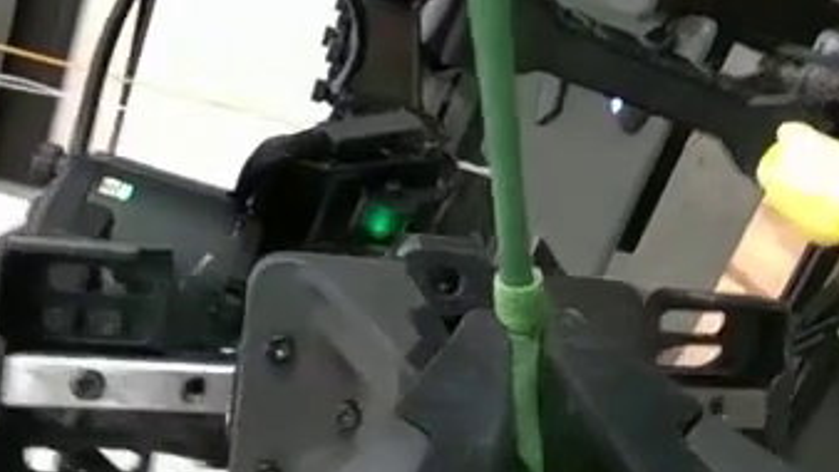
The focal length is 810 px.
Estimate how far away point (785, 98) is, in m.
0.578
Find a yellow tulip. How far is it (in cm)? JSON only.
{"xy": [822, 182], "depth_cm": 28.8}
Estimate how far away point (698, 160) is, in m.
0.988
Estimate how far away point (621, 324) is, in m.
0.162
